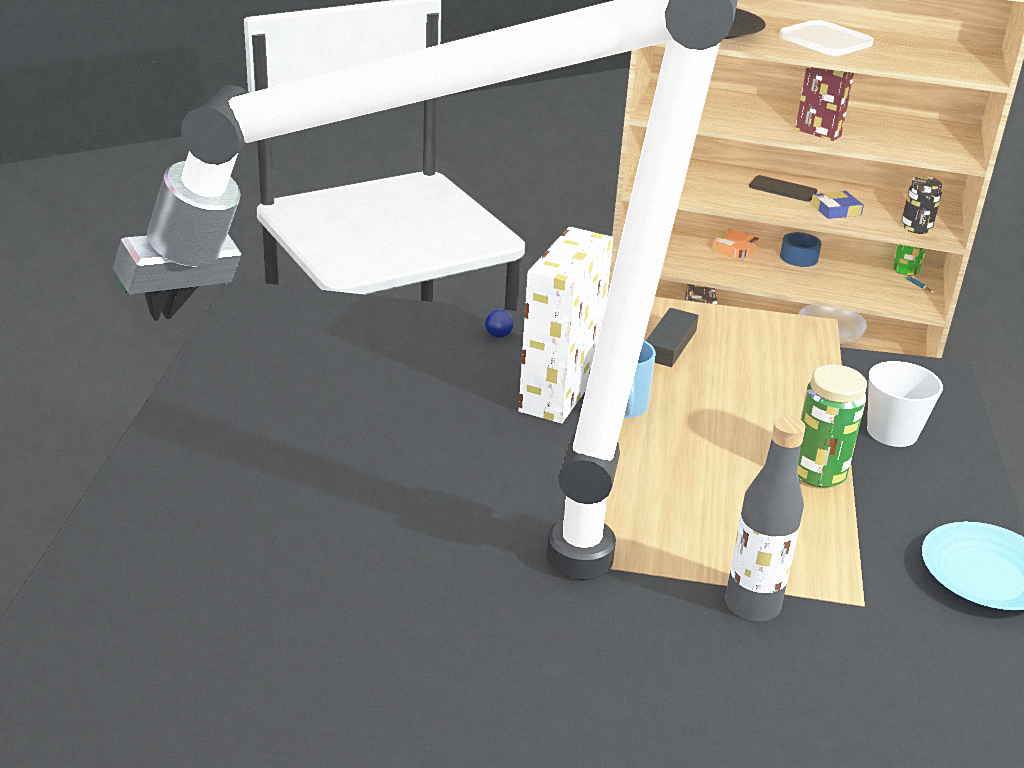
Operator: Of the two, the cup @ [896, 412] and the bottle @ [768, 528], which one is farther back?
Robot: The cup.
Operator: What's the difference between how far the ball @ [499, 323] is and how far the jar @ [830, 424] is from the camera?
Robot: 0.9 feet.
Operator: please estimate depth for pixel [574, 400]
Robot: 5.5 feet.
